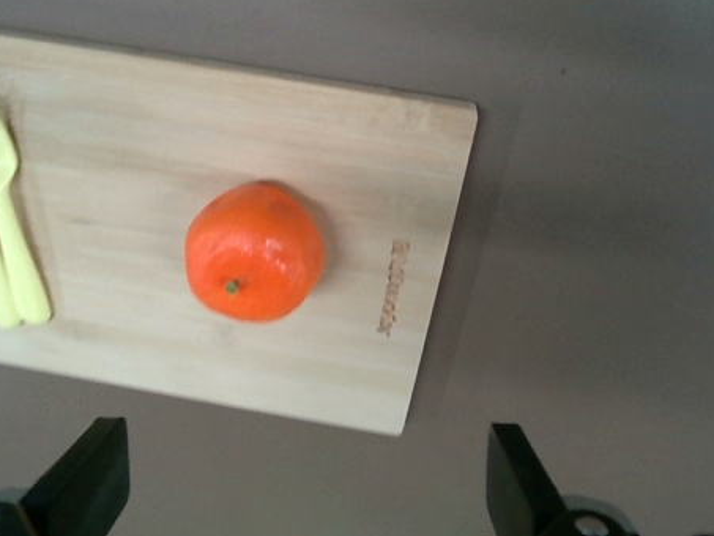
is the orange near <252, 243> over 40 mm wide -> yes
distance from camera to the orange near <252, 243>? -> 31 cm
